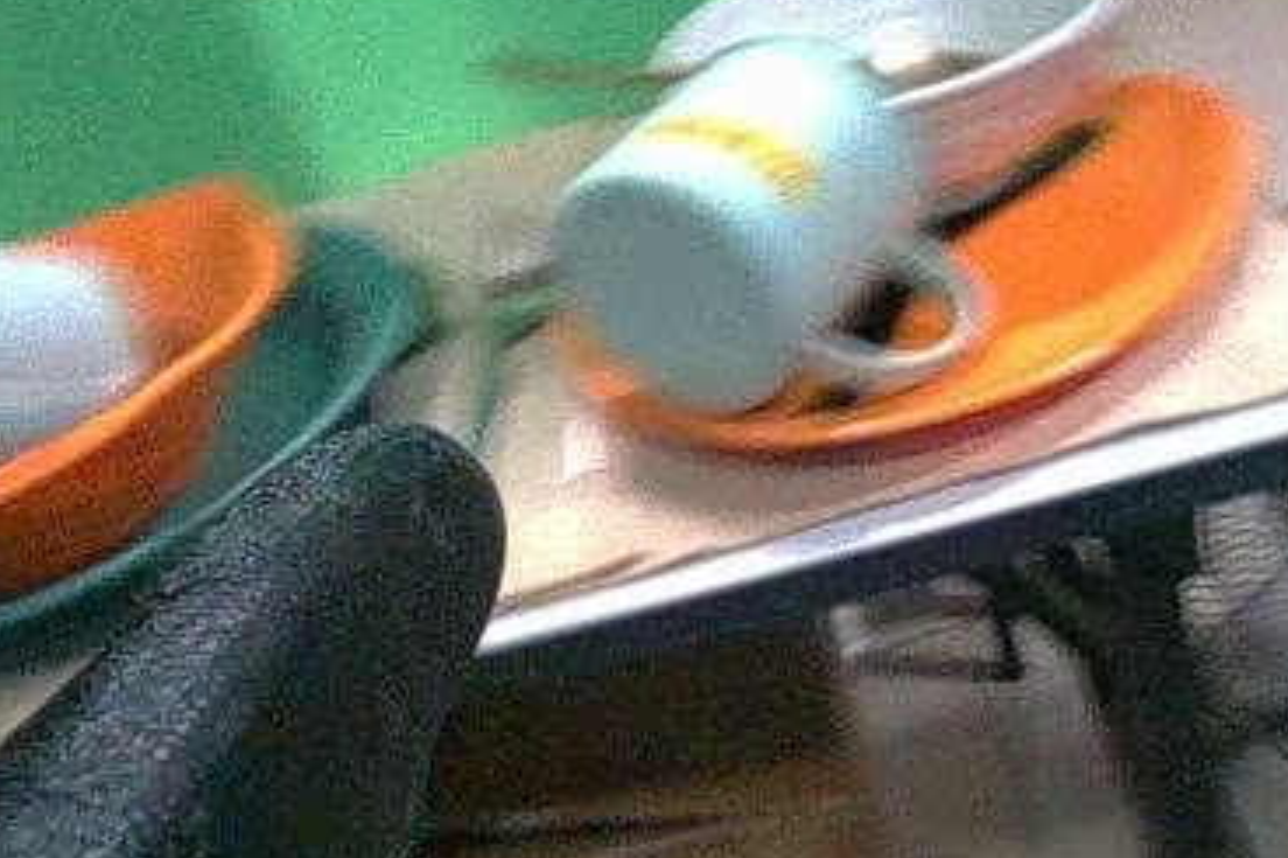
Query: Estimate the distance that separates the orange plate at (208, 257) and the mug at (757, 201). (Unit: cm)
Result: Roughly 22.1cm
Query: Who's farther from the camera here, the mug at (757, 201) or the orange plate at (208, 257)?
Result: The orange plate
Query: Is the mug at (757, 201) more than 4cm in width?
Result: Yes
